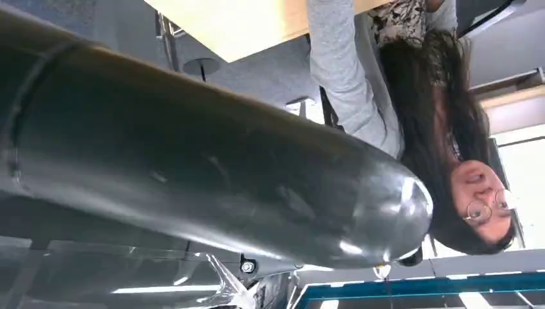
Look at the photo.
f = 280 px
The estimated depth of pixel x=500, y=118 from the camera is 2.30m.
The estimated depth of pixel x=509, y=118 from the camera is 2.28m.
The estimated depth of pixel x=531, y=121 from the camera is 2.23m.
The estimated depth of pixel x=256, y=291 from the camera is 2.66m.
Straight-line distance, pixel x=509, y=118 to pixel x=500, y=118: 0.06m.
